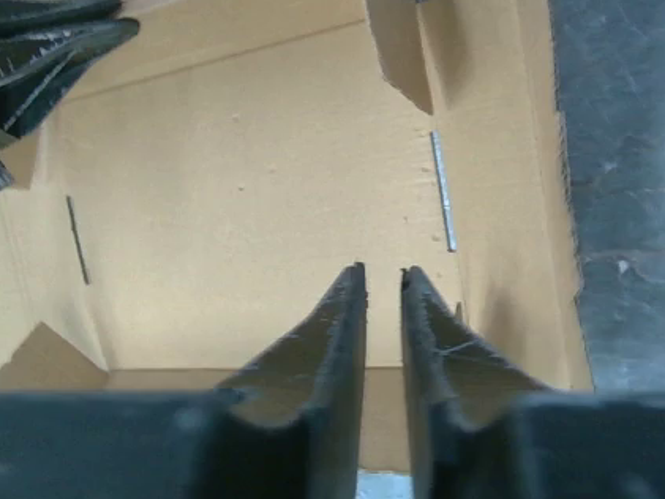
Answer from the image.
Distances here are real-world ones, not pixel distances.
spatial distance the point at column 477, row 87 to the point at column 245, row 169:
13.7 centimeters.
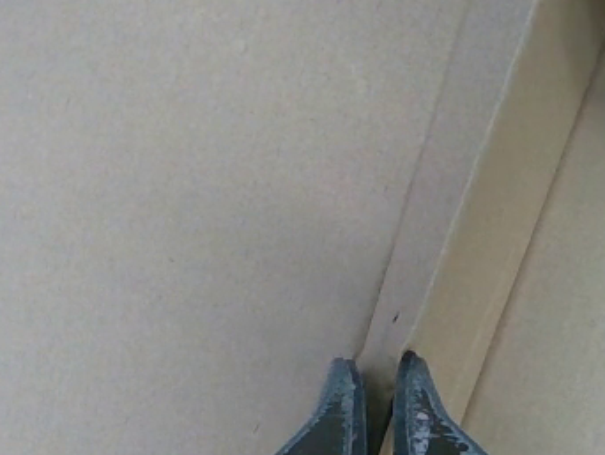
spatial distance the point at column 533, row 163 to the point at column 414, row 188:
3.2 centimeters.
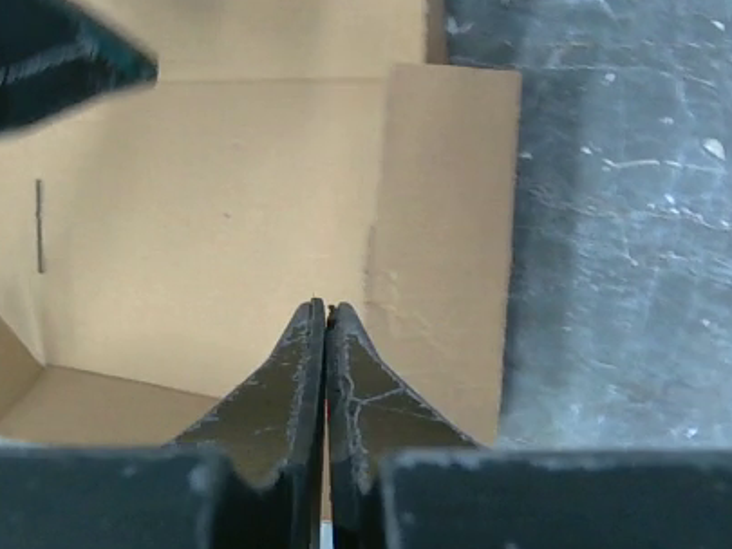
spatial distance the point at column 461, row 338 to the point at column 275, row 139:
15.3 centimeters.
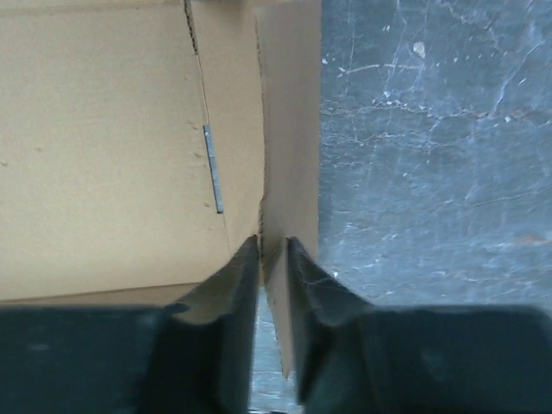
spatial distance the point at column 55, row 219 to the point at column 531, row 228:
33.4 centimeters.
